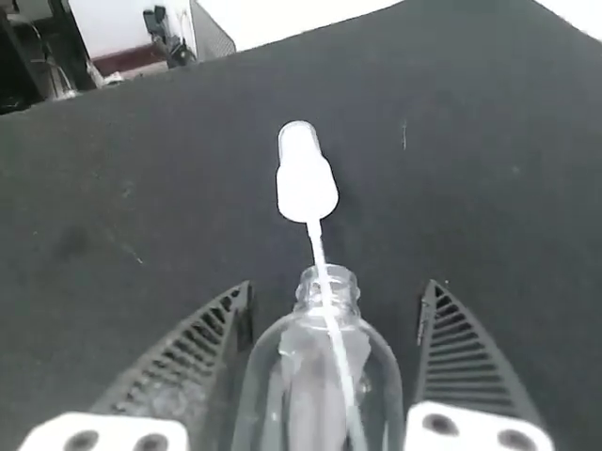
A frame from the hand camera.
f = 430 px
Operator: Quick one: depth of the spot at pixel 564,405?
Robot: Approximately 0.139 metres.
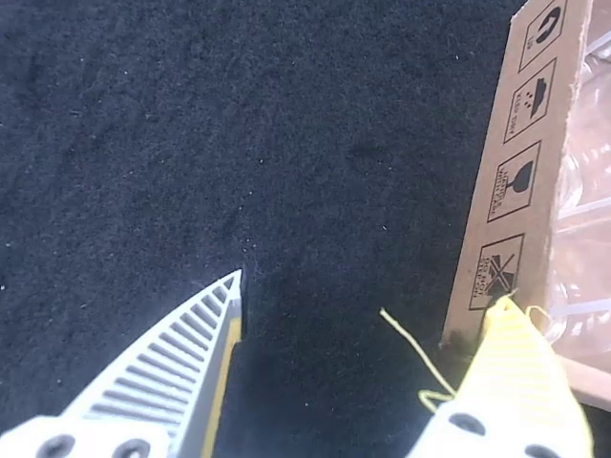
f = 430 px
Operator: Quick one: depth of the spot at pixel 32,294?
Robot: Approximately 0.142 metres.
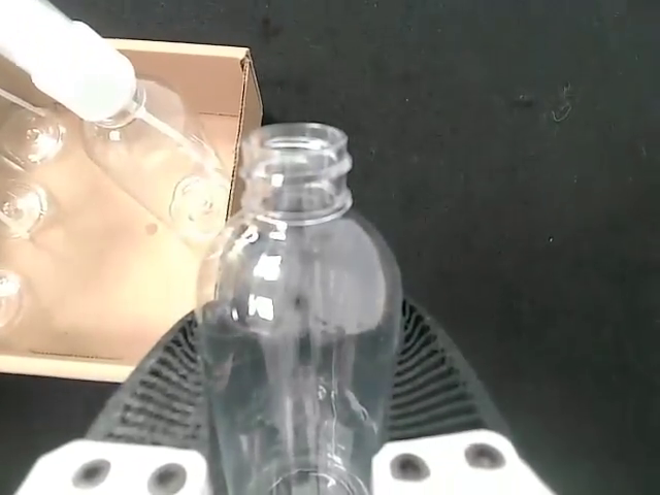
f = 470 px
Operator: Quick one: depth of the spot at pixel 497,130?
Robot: Approximately 0.258 metres.
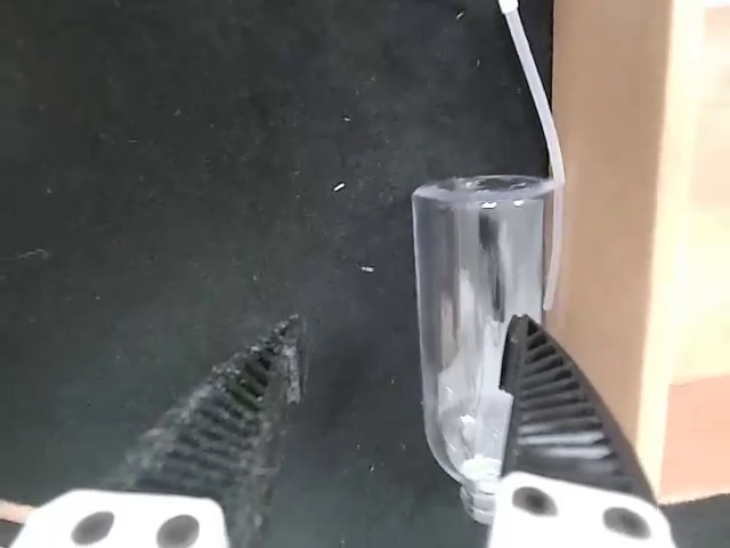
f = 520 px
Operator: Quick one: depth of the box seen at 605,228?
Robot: Approximately 0.139 metres.
